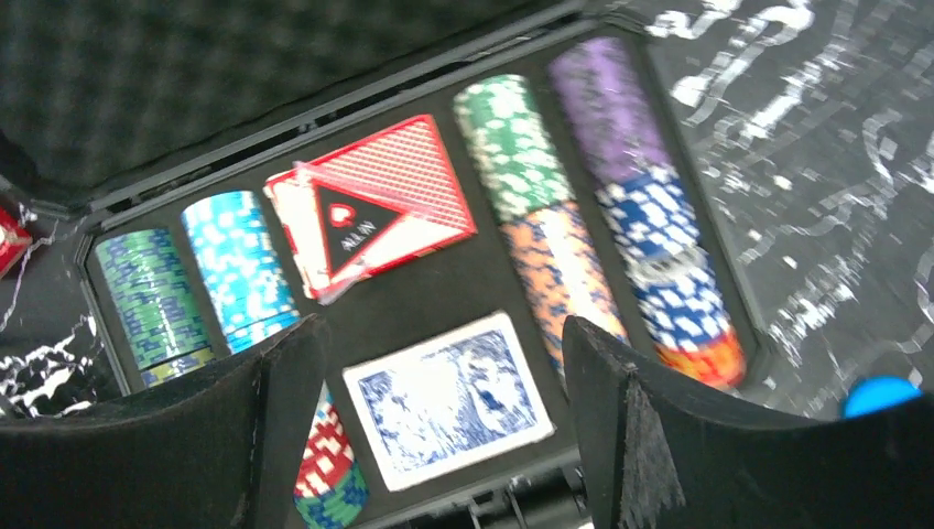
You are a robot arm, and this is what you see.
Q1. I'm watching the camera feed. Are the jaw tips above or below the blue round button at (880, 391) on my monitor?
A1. The jaw tips appear above the blue round button at (880, 391) in the picture.

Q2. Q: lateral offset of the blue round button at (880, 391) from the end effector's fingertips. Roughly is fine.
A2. I'd say 26 centimeters right.

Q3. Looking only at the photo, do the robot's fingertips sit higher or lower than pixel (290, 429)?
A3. The robot's fingertips are higher in the photo.

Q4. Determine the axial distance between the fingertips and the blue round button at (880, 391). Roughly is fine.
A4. 4 centimeters.

